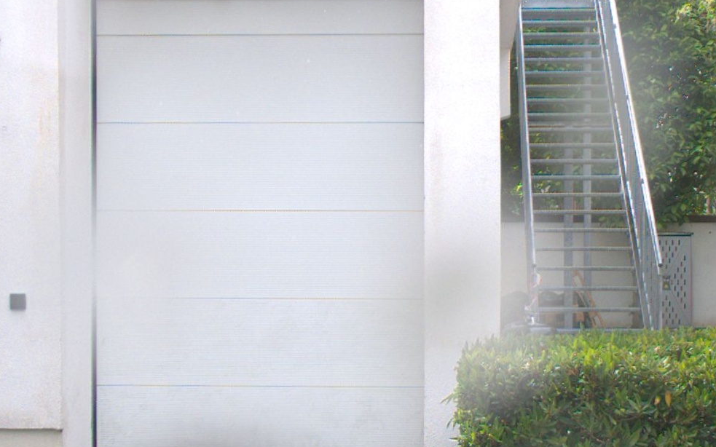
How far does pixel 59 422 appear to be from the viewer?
7.97 meters

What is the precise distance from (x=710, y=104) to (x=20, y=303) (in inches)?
531

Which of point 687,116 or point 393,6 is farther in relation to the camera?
point 687,116

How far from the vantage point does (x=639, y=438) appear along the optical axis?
5.66 metres

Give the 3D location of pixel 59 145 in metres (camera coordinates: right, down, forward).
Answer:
(-1.98, -0.49, 8.01)

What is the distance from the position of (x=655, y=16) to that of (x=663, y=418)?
14075mm

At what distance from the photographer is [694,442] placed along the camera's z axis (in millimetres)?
5556

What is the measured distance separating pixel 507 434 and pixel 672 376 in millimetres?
850

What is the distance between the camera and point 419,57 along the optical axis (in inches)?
335

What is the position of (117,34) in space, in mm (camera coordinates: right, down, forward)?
(-1746, -1314, 8754)

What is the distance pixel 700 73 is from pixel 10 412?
48.0ft

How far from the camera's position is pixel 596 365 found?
5641 mm

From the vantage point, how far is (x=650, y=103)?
1774 cm

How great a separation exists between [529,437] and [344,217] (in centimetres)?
312

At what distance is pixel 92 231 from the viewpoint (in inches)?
339

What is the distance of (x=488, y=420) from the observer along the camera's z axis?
5.85 metres

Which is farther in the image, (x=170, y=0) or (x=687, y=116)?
(x=687, y=116)

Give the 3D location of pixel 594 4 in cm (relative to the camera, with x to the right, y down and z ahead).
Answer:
(320, -283, 1581)

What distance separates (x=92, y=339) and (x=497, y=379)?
3813 mm

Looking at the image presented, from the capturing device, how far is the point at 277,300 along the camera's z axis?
28.3 ft
